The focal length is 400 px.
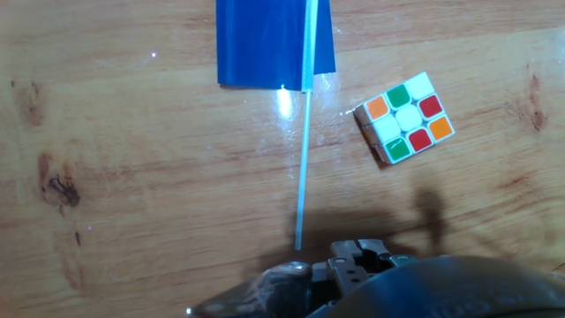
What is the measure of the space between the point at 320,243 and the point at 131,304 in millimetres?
190

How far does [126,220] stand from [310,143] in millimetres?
190

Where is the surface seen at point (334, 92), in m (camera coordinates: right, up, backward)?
(0.043, 0.065, -0.372)

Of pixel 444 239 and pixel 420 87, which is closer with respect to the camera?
pixel 420 87

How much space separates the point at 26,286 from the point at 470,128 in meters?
0.451

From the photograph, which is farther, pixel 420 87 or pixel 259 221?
pixel 259 221

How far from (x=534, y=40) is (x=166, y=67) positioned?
34.0cm

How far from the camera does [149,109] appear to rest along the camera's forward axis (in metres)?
0.377

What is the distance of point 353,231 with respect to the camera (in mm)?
378

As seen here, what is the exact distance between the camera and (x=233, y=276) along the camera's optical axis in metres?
0.383

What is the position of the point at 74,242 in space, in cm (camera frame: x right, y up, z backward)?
(-20.5, -7.7, -38.5)

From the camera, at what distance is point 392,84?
37.0 centimetres

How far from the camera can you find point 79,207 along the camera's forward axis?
0.384 metres

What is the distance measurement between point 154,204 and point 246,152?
0.101 metres

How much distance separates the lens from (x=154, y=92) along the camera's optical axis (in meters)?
0.376

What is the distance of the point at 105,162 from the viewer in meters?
0.381

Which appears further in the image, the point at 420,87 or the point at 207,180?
the point at 207,180

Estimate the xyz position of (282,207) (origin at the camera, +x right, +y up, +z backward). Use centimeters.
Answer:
(-0.6, -4.3, -37.9)

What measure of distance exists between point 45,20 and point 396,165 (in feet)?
1.167

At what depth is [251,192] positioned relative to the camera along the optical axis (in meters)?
0.379

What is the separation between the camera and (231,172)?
0.378 metres
